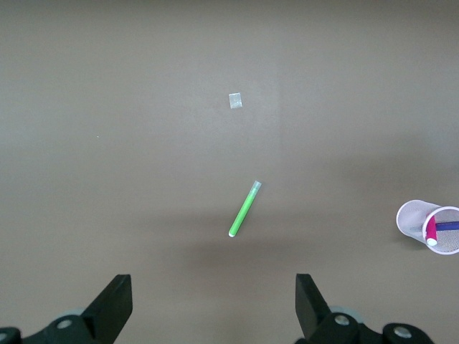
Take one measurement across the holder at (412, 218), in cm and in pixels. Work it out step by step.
Real size ≈ 8.2 cm
Edges: (425, 245), (433, 203)
Size in the image = √((433 - 425)² + (245 - 203)²) = 43 px
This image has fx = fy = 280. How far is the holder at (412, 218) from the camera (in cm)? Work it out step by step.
Distance = focal length × real size / size in the image = 280 × 8.2 / 43 = 53.4 cm
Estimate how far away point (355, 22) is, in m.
0.560
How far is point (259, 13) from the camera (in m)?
0.562
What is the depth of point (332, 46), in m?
0.566
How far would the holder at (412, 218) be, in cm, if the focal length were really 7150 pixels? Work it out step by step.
Distance = focal length × real size / size in the image = 7150 × 8.2 / 43 = 1363.5 cm
